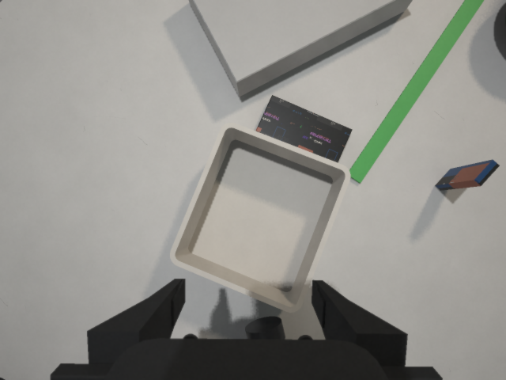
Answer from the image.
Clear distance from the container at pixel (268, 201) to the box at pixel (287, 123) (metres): 0.004
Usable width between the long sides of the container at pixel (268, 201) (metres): 0.100
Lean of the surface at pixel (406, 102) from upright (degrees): 90
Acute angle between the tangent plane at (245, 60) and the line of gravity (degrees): 90
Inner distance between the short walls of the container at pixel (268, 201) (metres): 0.111
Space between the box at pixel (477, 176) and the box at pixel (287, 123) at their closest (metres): 0.089
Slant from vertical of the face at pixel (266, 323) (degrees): 0
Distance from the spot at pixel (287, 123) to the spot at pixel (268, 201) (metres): 0.072
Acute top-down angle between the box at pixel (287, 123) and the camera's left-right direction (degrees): 24
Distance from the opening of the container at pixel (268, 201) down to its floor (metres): 0.041
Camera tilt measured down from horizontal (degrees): 86
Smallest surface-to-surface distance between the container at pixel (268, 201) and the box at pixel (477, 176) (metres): 0.088
